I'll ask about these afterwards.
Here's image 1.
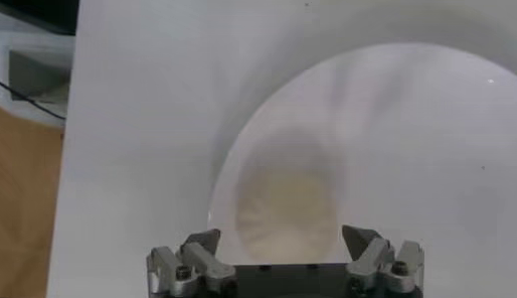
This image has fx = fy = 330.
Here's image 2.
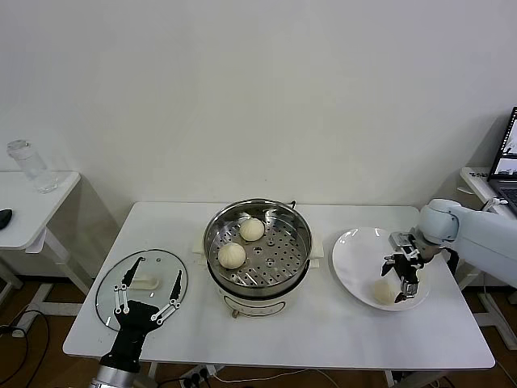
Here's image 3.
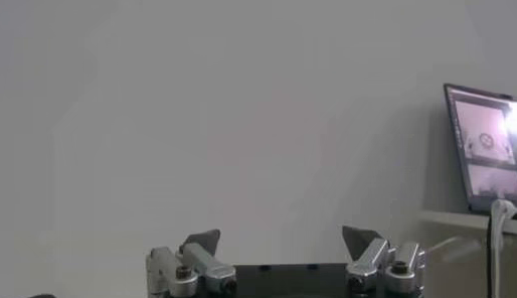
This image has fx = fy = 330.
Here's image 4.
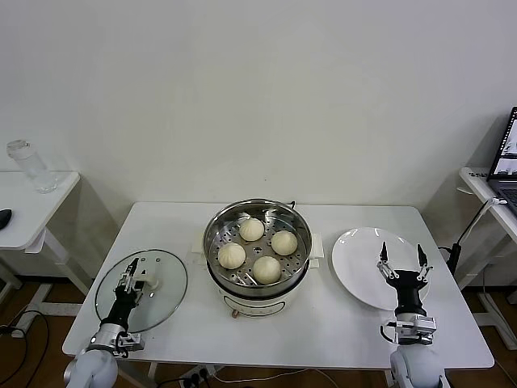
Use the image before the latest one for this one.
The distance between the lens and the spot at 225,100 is 60.7 cm.
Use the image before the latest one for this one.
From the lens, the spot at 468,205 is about 53.6 cm away.
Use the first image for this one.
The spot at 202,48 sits 29.9 cm from the camera.
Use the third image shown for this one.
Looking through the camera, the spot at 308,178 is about 61.9 cm away.
